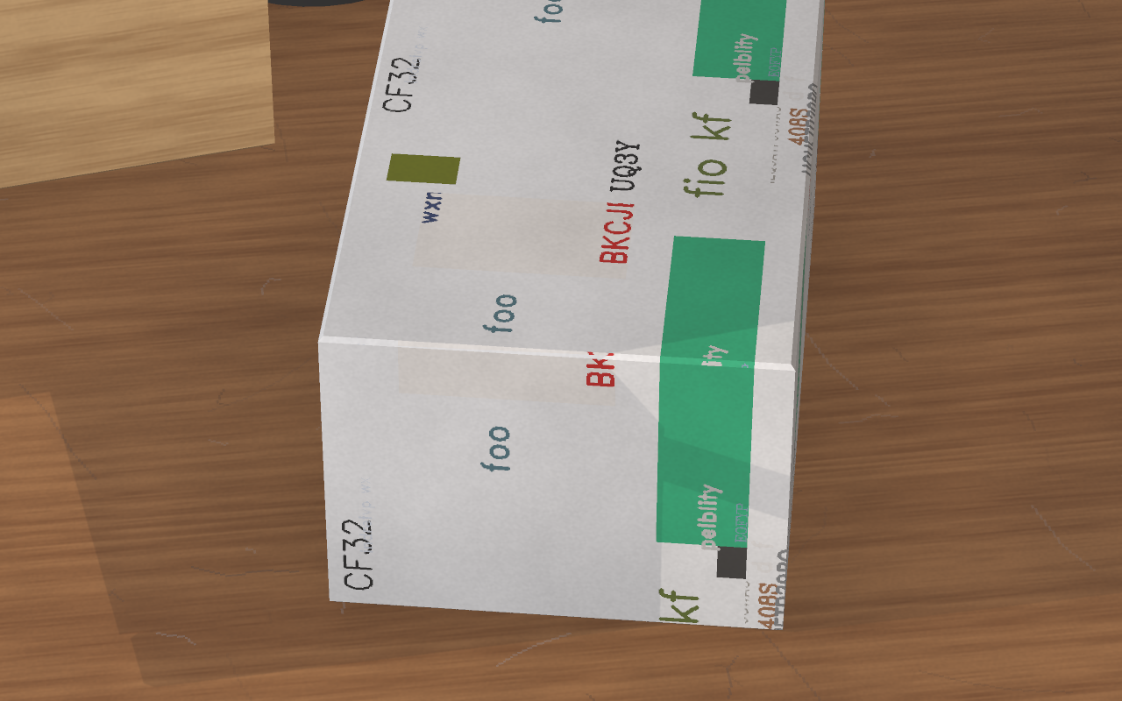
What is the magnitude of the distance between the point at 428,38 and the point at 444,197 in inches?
1.92

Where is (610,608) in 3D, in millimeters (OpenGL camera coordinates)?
(9, -46, -768)

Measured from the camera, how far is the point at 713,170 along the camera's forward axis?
0.771 m

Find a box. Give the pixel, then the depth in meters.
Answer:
(574, 310), 0.740 meters

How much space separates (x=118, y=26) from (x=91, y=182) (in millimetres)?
178

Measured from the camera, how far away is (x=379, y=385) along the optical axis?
740 millimetres

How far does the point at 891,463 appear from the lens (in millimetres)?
804

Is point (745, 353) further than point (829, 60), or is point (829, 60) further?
point (829, 60)

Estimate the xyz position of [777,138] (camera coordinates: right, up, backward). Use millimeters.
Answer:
(39, 39, -778)

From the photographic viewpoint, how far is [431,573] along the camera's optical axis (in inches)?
30.20

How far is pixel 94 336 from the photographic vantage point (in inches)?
32.76

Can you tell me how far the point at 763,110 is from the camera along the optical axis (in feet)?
2.574

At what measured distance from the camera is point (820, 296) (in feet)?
2.763

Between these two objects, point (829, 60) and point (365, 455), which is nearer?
point (365, 455)

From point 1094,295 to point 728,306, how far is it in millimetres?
127

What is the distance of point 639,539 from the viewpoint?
75.7cm

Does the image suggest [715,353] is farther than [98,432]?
No

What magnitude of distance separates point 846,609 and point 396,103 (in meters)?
0.124
